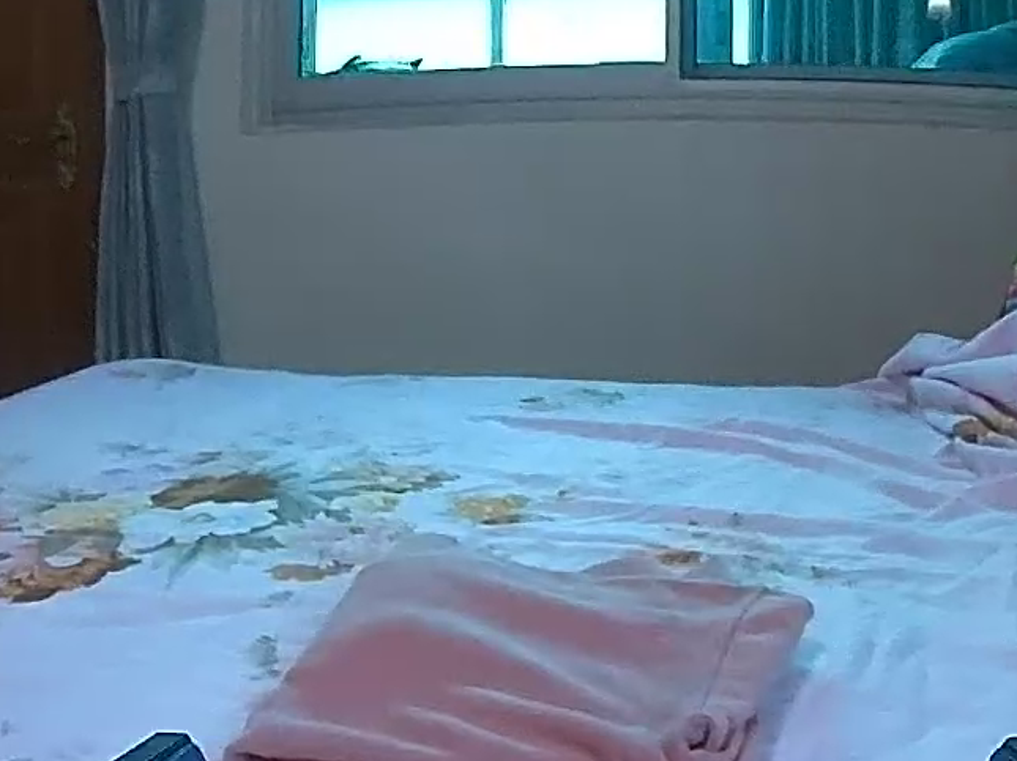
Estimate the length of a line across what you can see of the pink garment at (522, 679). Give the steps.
Real size ≈ 24.2 cm
Endpoints: (295, 662), (766, 698)
Apparent size = √((766 - 295)² + (698 - 662)²) = 472 px
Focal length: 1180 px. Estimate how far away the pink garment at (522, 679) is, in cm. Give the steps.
Distance from the camera = focal length · real size / apparent size = 1180 · 24.2 / 472 = 60.5 cm
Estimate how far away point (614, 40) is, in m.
2.210
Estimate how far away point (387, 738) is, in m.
0.540
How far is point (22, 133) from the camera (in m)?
2.280
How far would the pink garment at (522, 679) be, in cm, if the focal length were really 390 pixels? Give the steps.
Distance from the camera = focal length · real size / apparent size = 390 · 24.2 / 472 = 20.0 cm
